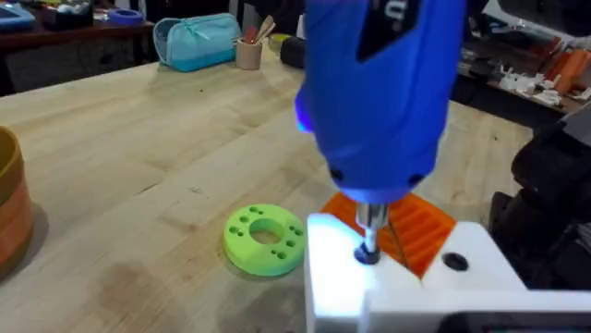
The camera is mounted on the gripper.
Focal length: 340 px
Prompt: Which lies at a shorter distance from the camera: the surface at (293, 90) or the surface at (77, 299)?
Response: It's the surface at (77, 299).

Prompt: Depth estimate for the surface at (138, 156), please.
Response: I'd say 44.8 centimeters.

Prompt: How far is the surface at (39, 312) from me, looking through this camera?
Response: The camera is 26.5 centimeters from the surface at (39, 312).

